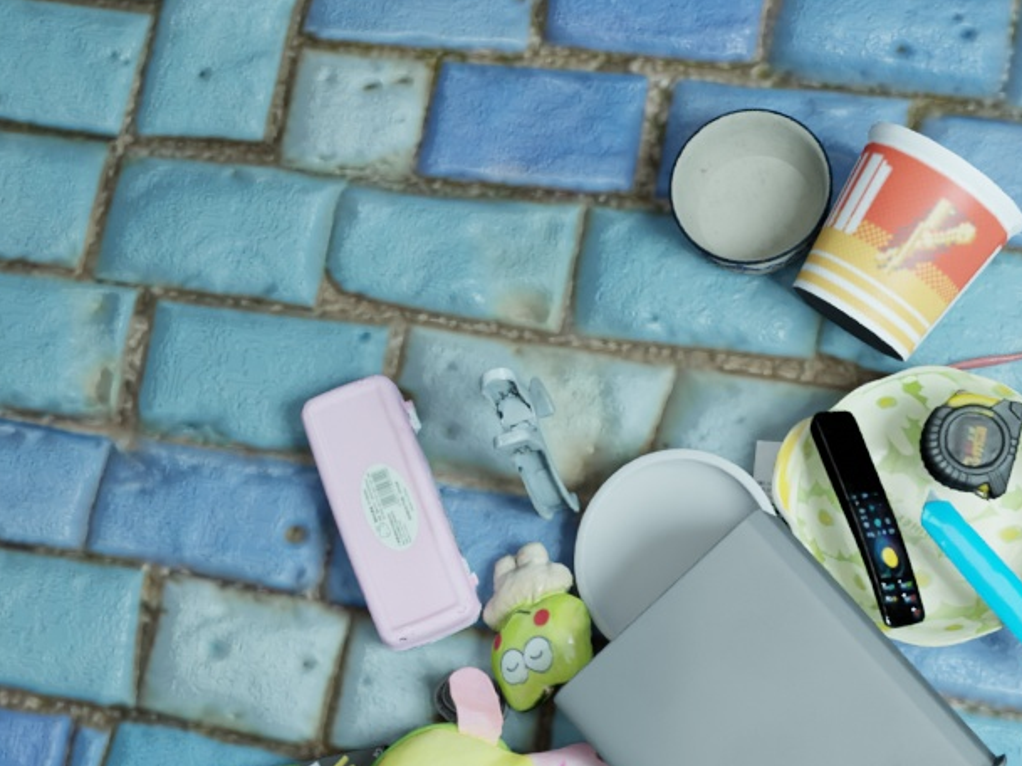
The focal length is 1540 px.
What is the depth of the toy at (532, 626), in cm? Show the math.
Endpoints: (528, 542), (528, 710)
Actual span ≈ 11.8 cm
Span in the image = 710 − 542 = 168 px
Depth = focal length × actual span / span in the image = 1540 × 11.8 / 168 = 108.2 cm
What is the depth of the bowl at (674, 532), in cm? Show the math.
Endpoints: (578, 594), (740, 467)
Actual span ≈ 14.4 cm
Span in the image = √((740 − 578)² + (594 − 467)²) = 206 px
Depth = focal length × actual span / span in the image = 1540 × 14.4 / 206 = 107.7 cm
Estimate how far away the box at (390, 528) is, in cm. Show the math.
Endpoints: (343, 384), (438, 639)
Actual span ≈ 19.7 cm
Span in the image = √((438 − 343)² + (639 − 384)²) = 272 px
Depth = focal length × actual span / span in the image = 1540 × 19.7 / 272 = 111.5 cm
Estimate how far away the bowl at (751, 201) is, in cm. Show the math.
Endpoints: (753, 109), (753, 273)
Actual span ≈ 11.8 cm
Span in the image = 273 − 109 = 164 px
Depth = focal length × actual span / span in the image = 1540 × 11.8 / 164 = 110.8 cm
